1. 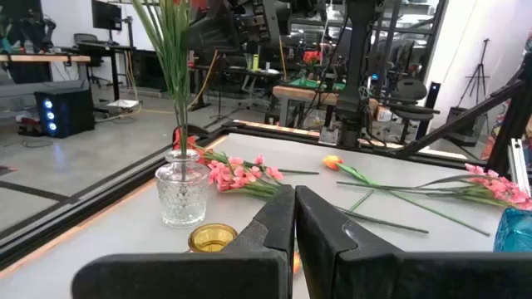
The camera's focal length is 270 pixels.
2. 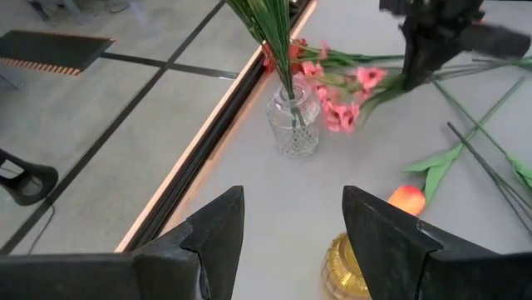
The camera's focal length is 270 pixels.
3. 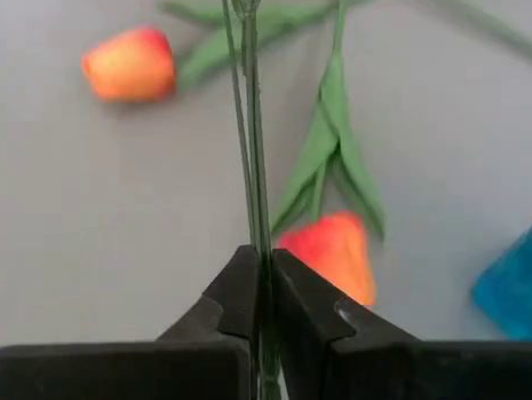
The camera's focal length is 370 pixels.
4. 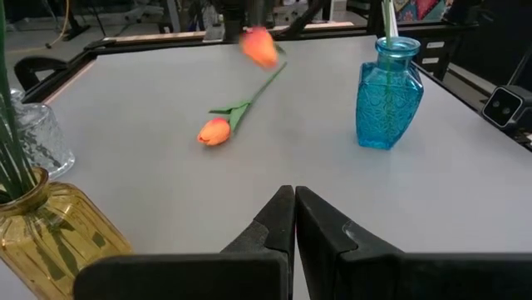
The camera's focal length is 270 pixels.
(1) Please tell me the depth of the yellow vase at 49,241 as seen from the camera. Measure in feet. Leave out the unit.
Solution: 0.6
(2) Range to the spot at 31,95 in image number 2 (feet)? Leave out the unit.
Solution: 7.4
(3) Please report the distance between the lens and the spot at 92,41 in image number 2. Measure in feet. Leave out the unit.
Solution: 8.7
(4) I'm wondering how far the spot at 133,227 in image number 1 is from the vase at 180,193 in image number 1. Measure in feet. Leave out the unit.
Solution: 0.3
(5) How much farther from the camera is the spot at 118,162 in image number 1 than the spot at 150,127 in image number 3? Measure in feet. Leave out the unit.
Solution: 8.2
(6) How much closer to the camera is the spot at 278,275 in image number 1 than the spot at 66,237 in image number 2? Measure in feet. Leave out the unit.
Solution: 4.6
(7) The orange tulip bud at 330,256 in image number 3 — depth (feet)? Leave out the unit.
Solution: 0.5
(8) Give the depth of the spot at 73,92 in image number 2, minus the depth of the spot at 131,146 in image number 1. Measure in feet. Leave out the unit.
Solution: -3.0
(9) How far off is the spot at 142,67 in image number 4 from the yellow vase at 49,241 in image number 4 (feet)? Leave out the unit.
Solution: 1.7
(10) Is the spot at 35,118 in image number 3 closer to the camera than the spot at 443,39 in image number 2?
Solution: Yes
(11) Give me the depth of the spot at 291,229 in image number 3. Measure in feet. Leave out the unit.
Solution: 0.6
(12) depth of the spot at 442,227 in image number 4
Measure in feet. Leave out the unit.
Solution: 0.8
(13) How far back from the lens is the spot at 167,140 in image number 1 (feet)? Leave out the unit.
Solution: 11.2
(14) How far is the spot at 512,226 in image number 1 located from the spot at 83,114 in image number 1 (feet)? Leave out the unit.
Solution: 13.4
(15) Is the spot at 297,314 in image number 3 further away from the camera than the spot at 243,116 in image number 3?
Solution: No
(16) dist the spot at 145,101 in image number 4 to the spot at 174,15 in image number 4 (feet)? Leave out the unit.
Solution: 5.9
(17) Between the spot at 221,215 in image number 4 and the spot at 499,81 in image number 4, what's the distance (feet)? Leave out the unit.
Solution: 9.4
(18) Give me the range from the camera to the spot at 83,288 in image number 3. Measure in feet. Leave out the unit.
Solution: 0.5
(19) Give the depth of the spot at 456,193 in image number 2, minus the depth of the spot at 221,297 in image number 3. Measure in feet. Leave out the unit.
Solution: 0.8
